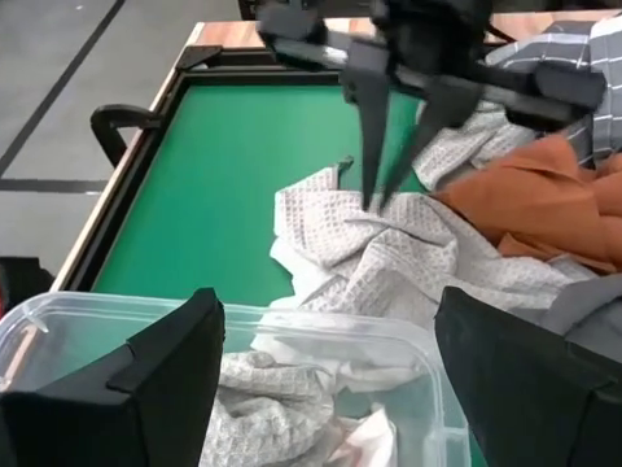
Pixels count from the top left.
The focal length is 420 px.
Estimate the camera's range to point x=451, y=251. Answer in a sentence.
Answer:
I'd say 0.3 meters.
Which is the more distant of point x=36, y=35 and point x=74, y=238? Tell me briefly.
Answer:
Point x=36, y=35.
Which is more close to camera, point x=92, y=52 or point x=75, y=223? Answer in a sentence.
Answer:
That would be point x=75, y=223.
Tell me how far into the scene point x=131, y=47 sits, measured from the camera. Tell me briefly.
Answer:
Depth: 2.3 meters.
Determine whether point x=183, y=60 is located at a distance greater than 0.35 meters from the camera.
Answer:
yep
